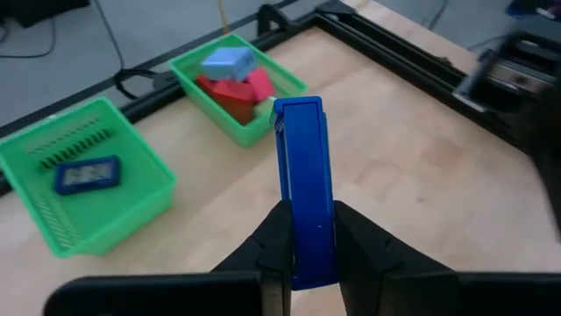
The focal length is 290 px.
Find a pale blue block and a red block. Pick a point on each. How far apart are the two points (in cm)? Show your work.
Pale blue block: pixel (230, 62), depth ≈ 35.1 cm
Red block: pixel (258, 79), depth ≈ 37.1 cm
Gap in the image plane ≈ 3.5 cm
Depth gap = 37.1 - 35.1 = 2.0 cm
Total distance = sqrt(gap in the image plane^2 + depth gap^2) = sqrt(3.5^2 + 2.0^2) = 4.0 cm
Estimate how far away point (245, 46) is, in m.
0.369
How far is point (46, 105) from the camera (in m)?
1.400
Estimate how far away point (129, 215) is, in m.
0.251
